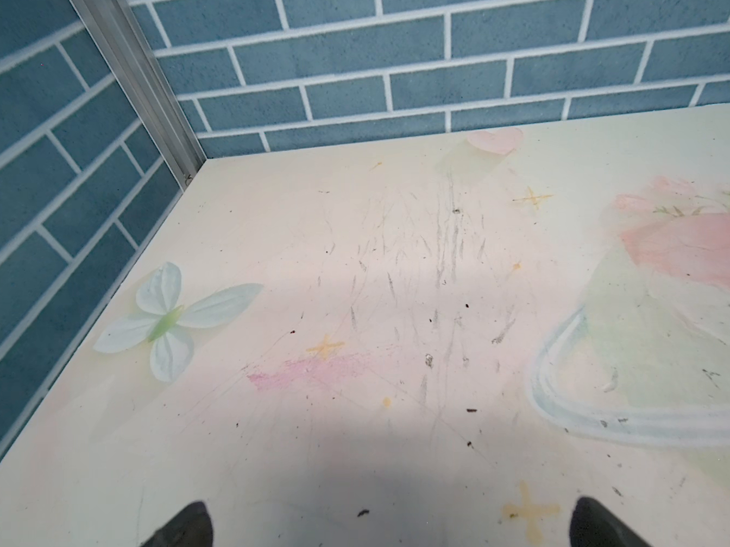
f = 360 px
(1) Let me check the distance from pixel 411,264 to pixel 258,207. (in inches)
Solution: 6.5 inches
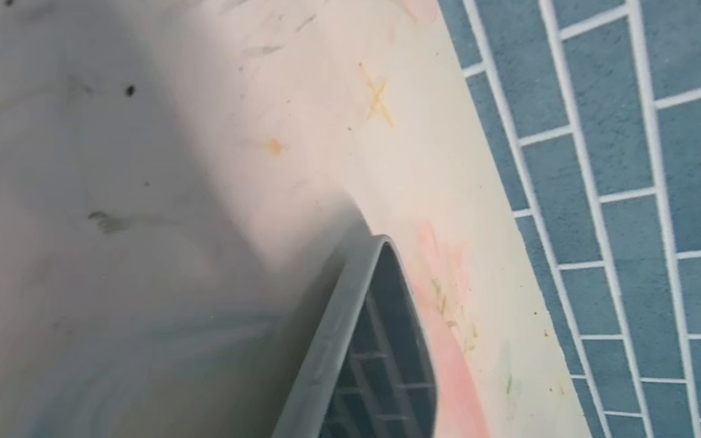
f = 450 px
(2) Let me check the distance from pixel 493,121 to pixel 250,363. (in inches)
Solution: 11.6 inches
